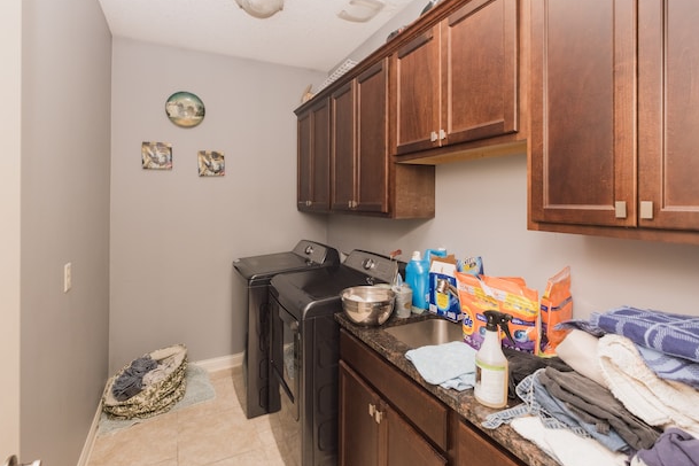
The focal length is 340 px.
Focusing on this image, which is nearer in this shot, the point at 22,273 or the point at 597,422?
the point at 597,422

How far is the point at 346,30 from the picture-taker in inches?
97.9

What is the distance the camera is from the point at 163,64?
2661 mm

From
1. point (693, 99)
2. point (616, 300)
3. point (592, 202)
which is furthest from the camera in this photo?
point (616, 300)

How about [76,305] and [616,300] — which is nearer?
[616,300]

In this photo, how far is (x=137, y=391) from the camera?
2.31 m

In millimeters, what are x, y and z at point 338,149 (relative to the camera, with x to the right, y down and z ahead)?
(-79, -559, 2282)

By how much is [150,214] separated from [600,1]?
2899 millimetres

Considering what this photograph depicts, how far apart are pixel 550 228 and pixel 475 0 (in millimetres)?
884

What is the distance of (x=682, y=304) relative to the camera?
3.33 ft

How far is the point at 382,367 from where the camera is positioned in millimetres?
1300

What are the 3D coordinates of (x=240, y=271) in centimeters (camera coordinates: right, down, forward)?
(-81, 29, 248)

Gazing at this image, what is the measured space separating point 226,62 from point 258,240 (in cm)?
155

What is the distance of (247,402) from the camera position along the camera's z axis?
7.63ft

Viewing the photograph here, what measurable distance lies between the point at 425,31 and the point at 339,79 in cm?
80

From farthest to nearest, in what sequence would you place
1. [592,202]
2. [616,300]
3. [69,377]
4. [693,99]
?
[69,377], [616,300], [592,202], [693,99]

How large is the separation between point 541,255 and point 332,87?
1659mm

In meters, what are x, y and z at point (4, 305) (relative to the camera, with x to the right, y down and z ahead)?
(-0.62, 0.13, 0.59)

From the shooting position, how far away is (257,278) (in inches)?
89.6

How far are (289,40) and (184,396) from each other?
2836 millimetres

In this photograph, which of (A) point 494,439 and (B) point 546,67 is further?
(B) point 546,67

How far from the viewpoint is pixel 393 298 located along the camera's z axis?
1.51 meters

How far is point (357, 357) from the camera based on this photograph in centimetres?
148
